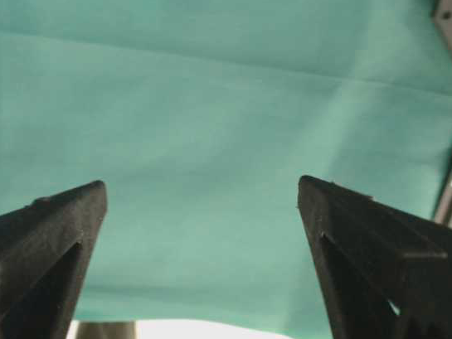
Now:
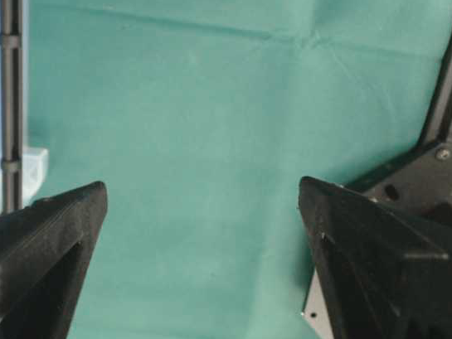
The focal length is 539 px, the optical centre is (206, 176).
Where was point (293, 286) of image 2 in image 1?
out of view
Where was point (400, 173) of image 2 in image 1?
out of view
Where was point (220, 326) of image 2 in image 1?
[320, 54]
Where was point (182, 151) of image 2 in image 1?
out of view
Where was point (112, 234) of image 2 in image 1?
out of view
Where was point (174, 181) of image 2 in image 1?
out of view
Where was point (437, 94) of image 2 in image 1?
out of view
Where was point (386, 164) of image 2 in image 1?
out of view
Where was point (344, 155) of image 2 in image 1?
out of view
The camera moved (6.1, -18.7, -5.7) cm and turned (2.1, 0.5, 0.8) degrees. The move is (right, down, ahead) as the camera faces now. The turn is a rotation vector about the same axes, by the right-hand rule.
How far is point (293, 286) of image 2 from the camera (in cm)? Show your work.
Same point in image 1: out of view, so can't triangulate
Depth by eye ≈ 40.4 cm
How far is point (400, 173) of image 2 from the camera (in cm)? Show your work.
Same point in image 1: out of view, so can't triangulate
Depth by eye ≈ 34.5 cm
